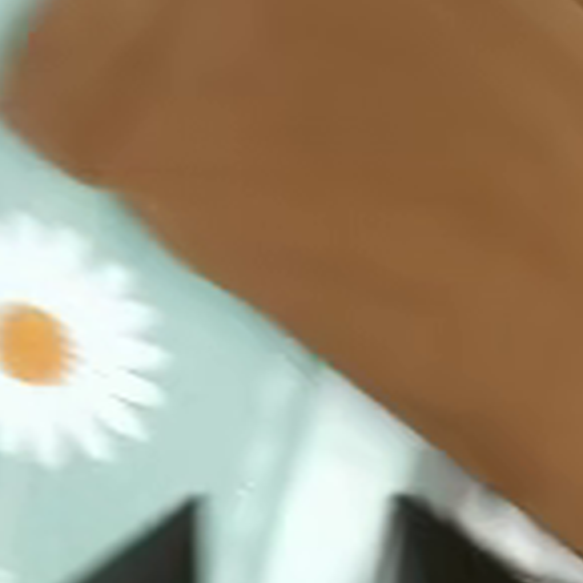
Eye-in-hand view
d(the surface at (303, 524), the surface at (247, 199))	16.1 centimeters
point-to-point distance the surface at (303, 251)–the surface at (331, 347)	4.5 centimeters
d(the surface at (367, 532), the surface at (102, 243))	18.7 centimeters
